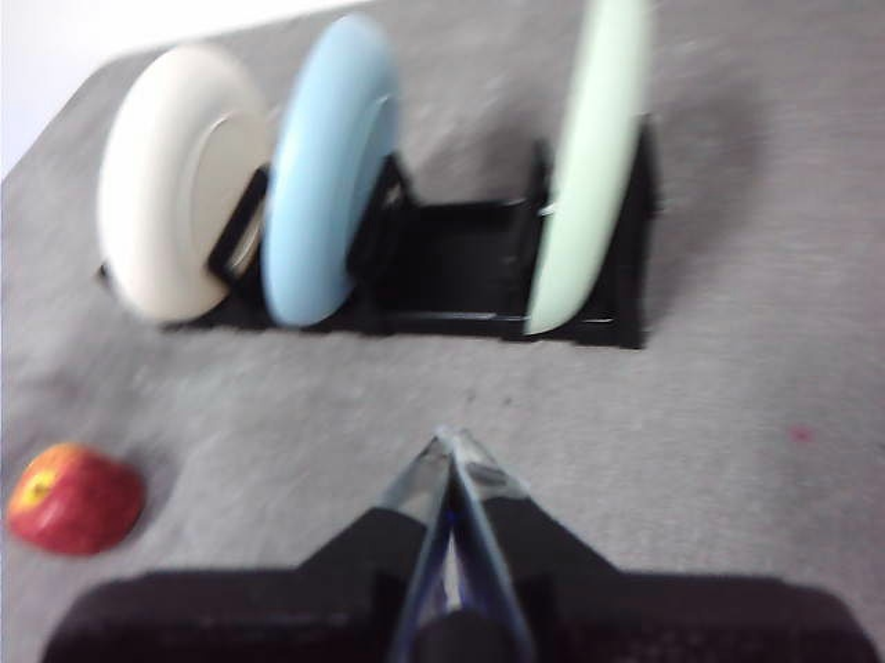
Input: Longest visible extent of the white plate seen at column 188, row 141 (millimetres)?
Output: ~184 millimetres
